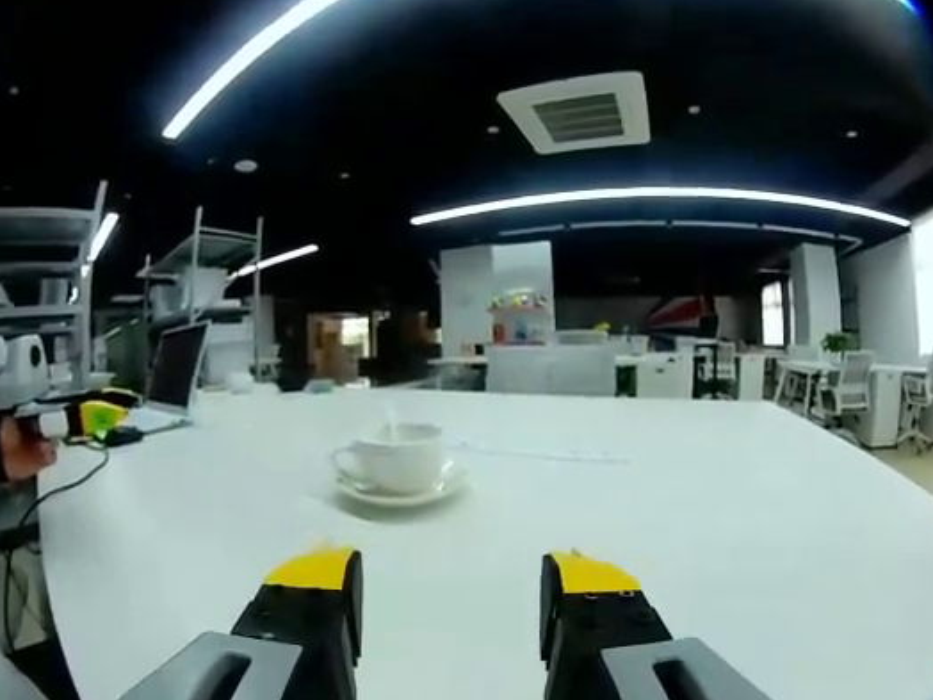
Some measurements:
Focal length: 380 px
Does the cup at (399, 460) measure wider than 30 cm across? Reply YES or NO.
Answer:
NO
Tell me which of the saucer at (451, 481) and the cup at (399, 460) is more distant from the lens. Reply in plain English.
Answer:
That's the saucer.
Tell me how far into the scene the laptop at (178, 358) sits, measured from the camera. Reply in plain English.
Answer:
The depth is 80.8 cm.
